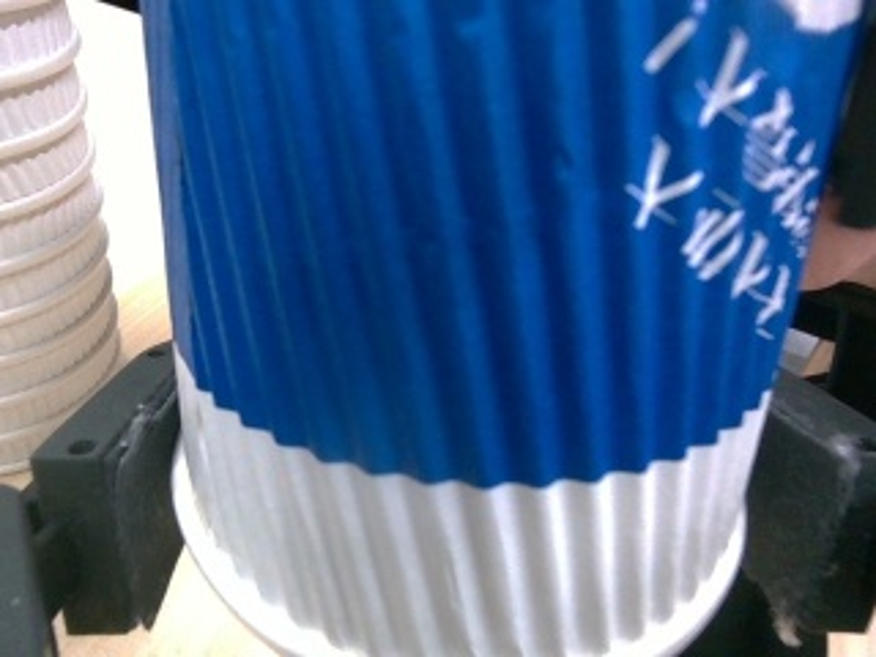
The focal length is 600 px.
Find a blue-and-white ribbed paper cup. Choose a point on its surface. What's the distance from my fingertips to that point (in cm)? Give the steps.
Where the fingertips would meet: pixel (434, 368), depth ≈ 11.4 cm
Blue-and-white ribbed paper cup: pixel (491, 184), depth ≈ 4.3 cm
Ahead = object depth - fingertip depth = 4.3 - 11.4 = -7.1 cm
Right of the fingertips ≈ -0.2 cm
Down from the fingertips ≈ -1.8 cm
Total distance = sqrt(ahead^2 + right^2 + down^2) = sqrt((-7.1)^2 + (-0.2)^2 + (-1.8)^2) = 7.3 cm
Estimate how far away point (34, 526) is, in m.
0.07
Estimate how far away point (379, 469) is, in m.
0.05
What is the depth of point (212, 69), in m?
0.04
